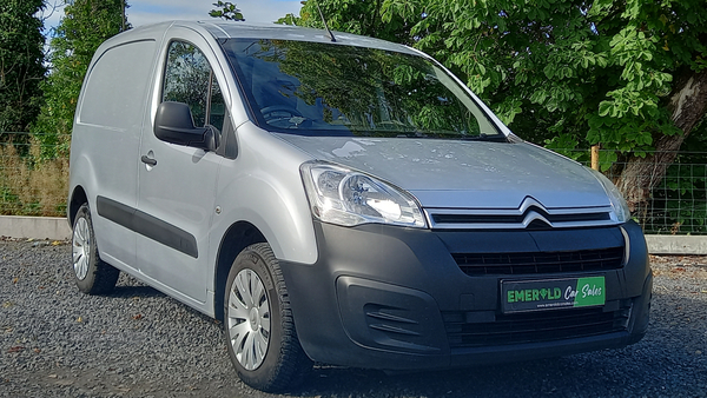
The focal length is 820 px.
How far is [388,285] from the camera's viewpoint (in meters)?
3.36

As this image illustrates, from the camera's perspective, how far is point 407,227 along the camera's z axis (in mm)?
3395

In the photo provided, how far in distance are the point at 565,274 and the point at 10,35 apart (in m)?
21.0

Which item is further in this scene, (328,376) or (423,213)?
(328,376)

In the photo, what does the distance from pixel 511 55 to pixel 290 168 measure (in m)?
7.25

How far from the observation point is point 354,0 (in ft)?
36.5

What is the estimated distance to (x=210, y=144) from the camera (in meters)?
4.27

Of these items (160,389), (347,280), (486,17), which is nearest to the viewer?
(347,280)

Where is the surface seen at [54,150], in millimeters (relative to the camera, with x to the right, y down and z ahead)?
(-4016, -657, 11047)

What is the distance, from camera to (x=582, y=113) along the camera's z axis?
402 inches

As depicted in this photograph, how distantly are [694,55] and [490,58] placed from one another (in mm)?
2566

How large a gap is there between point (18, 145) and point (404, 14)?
5494 millimetres

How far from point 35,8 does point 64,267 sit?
16.4 m

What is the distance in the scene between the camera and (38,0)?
22.0 meters

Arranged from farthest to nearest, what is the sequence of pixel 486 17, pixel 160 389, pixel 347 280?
1. pixel 486 17
2. pixel 160 389
3. pixel 347 280

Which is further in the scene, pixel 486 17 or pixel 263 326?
pixel 486 17

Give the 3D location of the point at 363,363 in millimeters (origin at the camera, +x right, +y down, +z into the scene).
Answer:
(42, 690, 3447)

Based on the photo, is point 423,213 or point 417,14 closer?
point 423,213

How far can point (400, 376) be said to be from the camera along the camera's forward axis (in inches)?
168

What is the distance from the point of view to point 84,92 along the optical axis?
6.60m

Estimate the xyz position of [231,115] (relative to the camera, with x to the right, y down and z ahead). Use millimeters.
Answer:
(-622, -424, 4191)

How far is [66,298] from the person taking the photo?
20.8 ft

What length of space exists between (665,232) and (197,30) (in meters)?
7.21
